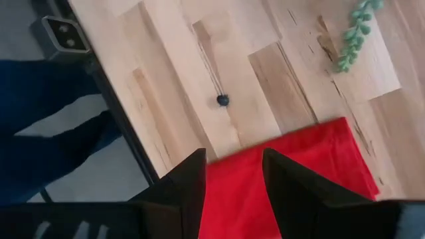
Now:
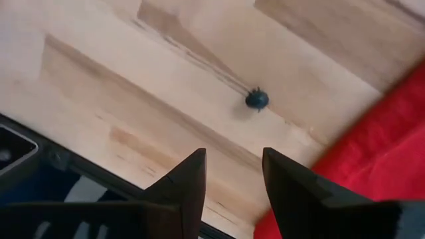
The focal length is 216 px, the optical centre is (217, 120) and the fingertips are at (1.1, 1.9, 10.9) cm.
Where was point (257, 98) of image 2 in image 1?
[223, 99]
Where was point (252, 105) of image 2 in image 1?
[219, 101]
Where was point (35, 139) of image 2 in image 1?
[87, 45]
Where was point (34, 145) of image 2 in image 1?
[85, 48]
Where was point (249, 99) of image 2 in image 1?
[219, 97]
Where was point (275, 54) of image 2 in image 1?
[244, 84]
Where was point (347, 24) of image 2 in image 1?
[282, 91]
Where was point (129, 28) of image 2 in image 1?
[185, 27]
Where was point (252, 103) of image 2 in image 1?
[219, 101]
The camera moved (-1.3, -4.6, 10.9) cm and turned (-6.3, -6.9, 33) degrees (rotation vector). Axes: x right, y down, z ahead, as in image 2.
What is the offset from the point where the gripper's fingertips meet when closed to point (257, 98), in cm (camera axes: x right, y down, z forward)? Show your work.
In image 1: (223, 99)
Lens distortion: small
Without the rotation = (223, 99) rotated by (6.3, 6.9, -33) degrees = (229, 68)
Shift in y = 68 - 98 = -30 px
Pixels from centre = 68 - 120 = -52 px
Depth = (focal length * move down - pixels from centre * move ahead) / shift = (216 * (-4.6) - (-52) * 10.9) / (-30) = (-993.6 - (-566.8)) / (-30) = -426.8 / (-30) = 14.2 cm
Right of the camera = (x - centre x) * depth / focal length = (257 - 217) * 14.2 / 216 = 2.6 cm
Down from the camera = (y - centre y) * depth / focal length = (98 - 120) * 14.2 / 216 = -1.4 cm
Offset = (right, down, depth) - fingertips = (2.6, -1.4, 14.2) - (1.1, 1.9, 10.9) = (1.5, -3.3, 3.3) cm
Would closing now pinch that exact spot? no
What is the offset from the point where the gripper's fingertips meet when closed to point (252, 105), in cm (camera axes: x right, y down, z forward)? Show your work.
In image 1: (219, 101)
Lens distortion: small
Without the rotation = (219, 101) rotated by (6.3, 6.9, -33) degrees = (226, 73)
Shift in y = 73 - 105 = -32 px
Pixels from centre = 73 - 120 = -47 px
Depth = (focal length * move down - pixels from centre * move ahead) / shift = (216 * (-4.6) - (-47) * 10.9) / (-32) = (-993.6 - (-512.3)) / (-32) = -481.3 / (-32) = 15.0 cm
Right of the camera = (x - centre x) * depth / focal length = (252 - 217) * 15.0 / 216 = 2.4 cm
Down from the camera = (y - centre y) * depth / focal length = (105 - 120) * 15.0 / 216 = -1.0 cm
Offset = (right, down, depth) - fingertips = (2.4, -1.0, 15.0) - (1.1, 1.9, 10.9) = (1.3, -2.9, 4.1) cm
Would closing now pinch that exact spot? no
